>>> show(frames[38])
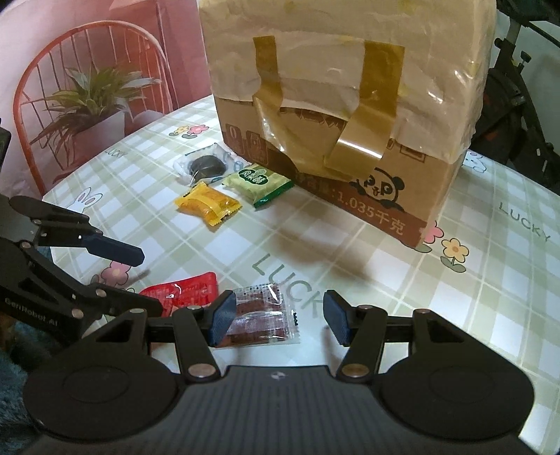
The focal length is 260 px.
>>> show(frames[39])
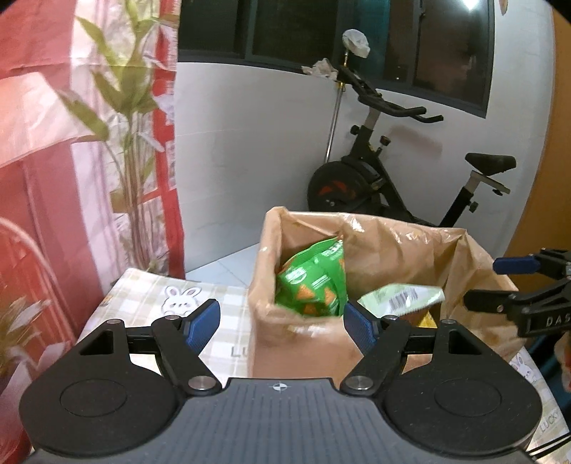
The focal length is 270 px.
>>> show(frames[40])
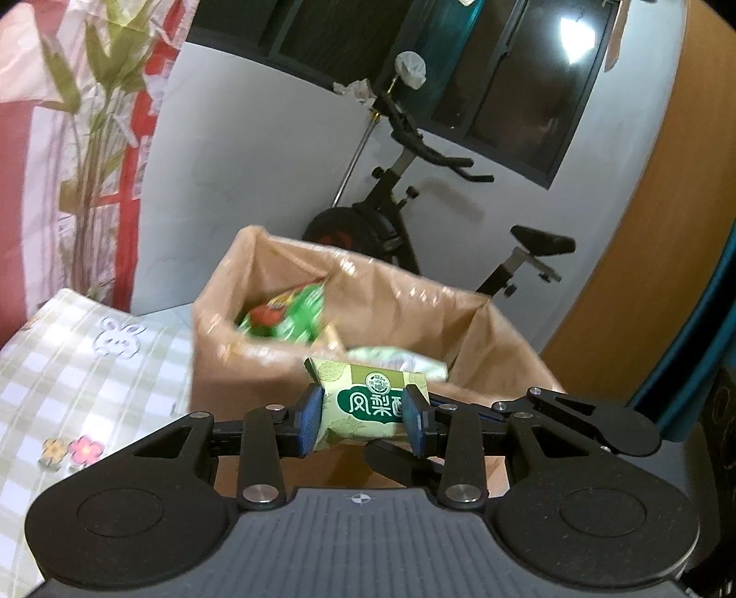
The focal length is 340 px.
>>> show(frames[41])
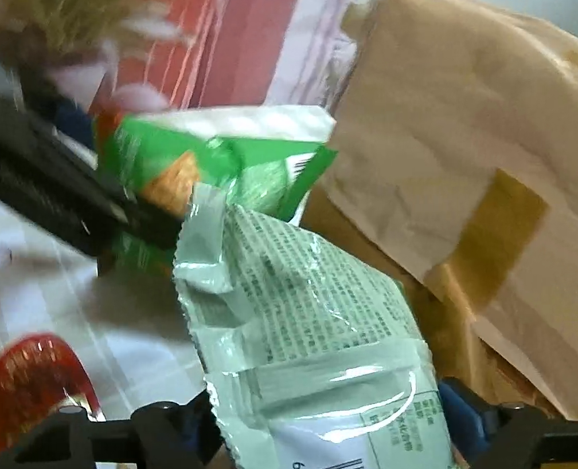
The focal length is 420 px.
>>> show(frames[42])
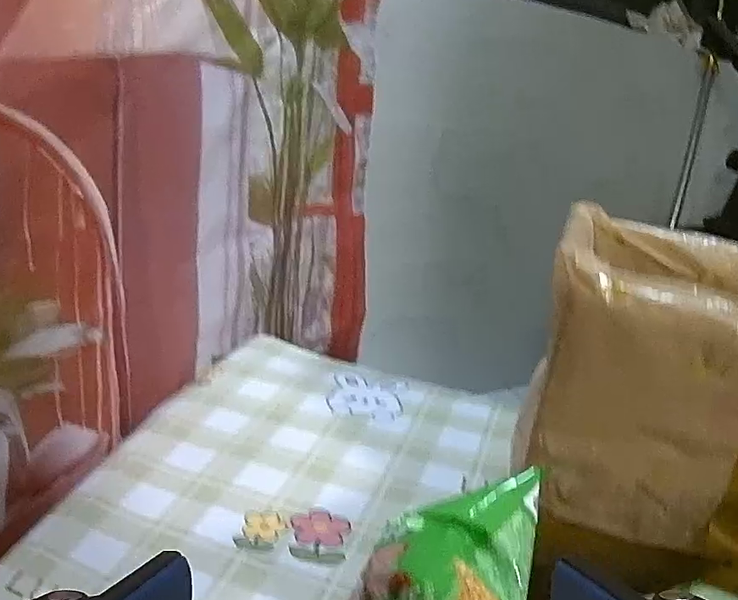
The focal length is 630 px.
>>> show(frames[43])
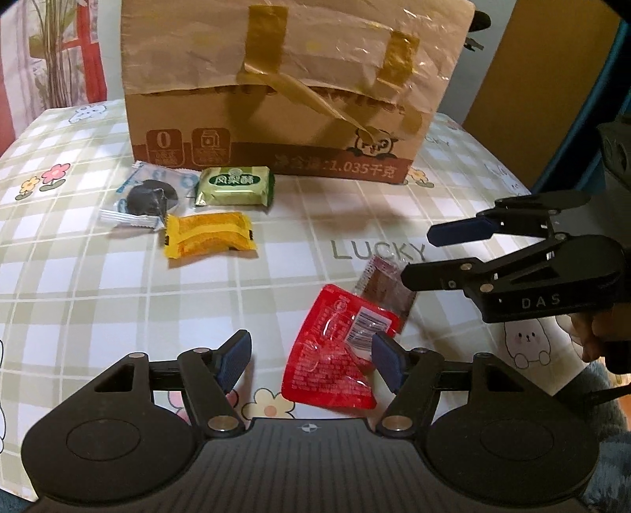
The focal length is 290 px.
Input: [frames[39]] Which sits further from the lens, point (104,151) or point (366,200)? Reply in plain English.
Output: It would be point (366,200).
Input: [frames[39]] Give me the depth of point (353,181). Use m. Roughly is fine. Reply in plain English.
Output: Roughly 1.30 metres from the viewpoint.
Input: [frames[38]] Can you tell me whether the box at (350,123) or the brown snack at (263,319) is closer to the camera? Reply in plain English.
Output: Pretty sure it's the box.
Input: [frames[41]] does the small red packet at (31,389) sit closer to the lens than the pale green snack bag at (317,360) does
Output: no
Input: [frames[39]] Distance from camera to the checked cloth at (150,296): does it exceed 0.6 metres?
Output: no
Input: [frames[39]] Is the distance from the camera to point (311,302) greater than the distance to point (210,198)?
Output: no
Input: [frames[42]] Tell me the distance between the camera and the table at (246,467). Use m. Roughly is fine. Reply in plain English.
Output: The table at (246,467) sits about 0.47 metres away.
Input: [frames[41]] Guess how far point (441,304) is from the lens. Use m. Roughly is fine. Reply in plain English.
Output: I'd estimate 0.19 metres.
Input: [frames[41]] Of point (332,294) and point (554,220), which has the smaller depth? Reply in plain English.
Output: The nearer one is point (332,294).
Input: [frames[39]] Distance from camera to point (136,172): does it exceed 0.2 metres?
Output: yes
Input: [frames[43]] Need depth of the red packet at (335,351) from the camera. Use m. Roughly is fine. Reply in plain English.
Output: The red packet at (335,351) sits about 0.16 metres away.
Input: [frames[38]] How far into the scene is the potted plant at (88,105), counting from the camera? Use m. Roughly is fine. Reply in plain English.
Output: Roughly 0.42 metres from the viewpoint.
